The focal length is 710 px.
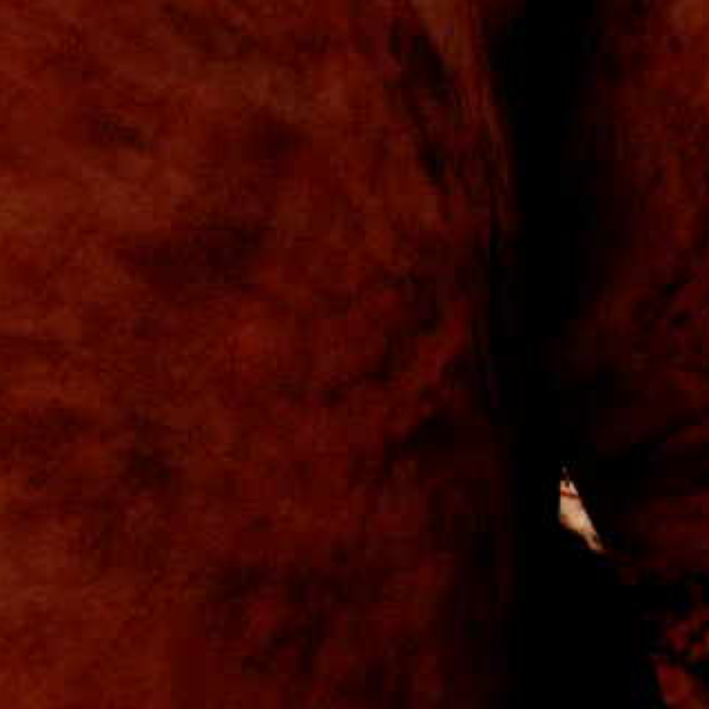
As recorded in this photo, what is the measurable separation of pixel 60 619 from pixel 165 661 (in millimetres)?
290

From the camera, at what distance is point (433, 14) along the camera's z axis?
9.09 feet

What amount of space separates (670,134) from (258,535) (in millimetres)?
3795

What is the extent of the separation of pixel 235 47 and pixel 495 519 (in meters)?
2.39

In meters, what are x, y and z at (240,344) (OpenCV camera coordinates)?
(-0.32, -0.01, 2.10)

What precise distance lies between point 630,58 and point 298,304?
12.2ft

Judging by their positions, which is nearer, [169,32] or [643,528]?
[169,32]

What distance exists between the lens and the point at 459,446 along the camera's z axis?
10.0ft

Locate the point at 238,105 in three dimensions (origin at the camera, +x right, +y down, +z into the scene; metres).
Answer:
(-0.32, -0.70, 2.23)

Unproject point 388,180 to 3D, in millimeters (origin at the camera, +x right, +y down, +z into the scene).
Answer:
(132, -583, 2595)

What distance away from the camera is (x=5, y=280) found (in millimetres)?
1922

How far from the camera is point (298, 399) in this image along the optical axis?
2.26m

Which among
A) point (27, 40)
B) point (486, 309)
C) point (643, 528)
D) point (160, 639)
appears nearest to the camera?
point (160, 639)

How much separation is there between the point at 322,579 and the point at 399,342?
91cm

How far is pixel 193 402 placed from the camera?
203 cm

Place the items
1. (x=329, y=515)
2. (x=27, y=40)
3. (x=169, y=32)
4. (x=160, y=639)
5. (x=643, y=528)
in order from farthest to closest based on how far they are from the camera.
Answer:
(x=643, y=528) → (x=329, y=515) → (x=169, y=32) → (x=27, y=40) → (x=160, y=639)

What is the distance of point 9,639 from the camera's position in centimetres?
176

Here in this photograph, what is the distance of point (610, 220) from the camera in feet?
16.2

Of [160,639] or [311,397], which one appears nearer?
[160,639]

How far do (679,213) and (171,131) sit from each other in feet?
11.1

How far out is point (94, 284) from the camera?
199cm

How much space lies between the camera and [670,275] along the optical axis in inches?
174

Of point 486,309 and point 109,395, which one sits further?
point 486,309
